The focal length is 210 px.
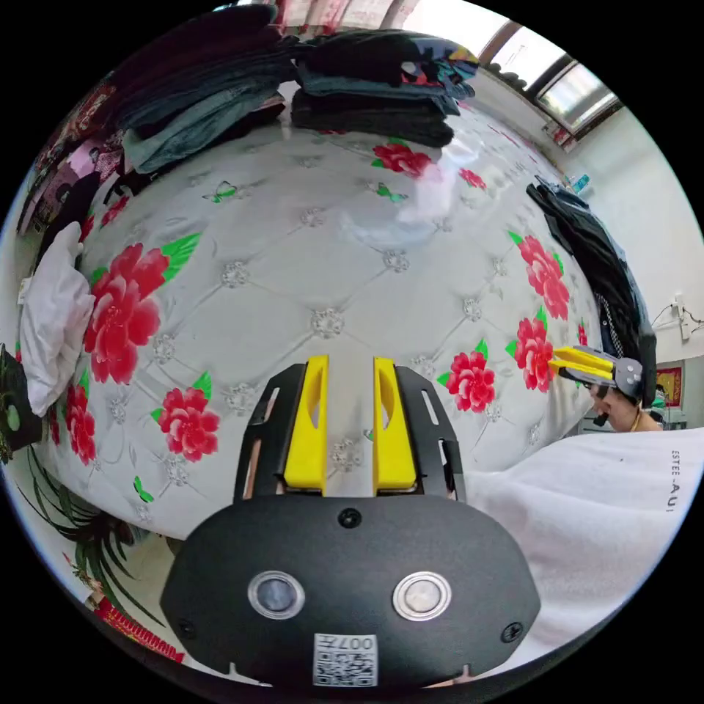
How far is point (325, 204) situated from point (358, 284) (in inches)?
5.52

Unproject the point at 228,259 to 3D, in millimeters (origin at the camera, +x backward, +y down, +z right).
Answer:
(-210, -119, -157)

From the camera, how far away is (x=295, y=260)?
22.7 cm

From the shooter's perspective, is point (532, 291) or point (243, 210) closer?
point (243, 210)

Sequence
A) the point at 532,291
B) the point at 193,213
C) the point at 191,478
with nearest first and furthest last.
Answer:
the point at 191,478 < the point at 193,213 < the point at 532,291

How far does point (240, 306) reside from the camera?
0.682 feet

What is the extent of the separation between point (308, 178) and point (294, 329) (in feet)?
0.832

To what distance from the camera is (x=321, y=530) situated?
0.043 m

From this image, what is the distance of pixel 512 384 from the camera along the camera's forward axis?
26.5 cm

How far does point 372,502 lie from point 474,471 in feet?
0.866

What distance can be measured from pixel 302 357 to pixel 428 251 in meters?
0.230

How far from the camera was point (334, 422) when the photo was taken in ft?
0.691

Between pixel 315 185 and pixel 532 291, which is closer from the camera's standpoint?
pixel 315 185

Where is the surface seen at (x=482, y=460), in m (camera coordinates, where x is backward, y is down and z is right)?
(-0.233, 0.143, 0.175)

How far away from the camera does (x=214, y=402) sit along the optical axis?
189 mm

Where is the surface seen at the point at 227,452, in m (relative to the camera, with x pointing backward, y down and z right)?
(-0.183, 0.103, -0.138)

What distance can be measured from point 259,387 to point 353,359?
106mm

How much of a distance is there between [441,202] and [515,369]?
31.8cm

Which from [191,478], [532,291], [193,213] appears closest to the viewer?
[191,478]

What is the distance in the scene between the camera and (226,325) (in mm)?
202

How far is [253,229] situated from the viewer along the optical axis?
0.726 feet

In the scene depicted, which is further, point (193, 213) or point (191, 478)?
point (193, 213)

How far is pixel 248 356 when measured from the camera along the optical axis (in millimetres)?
204
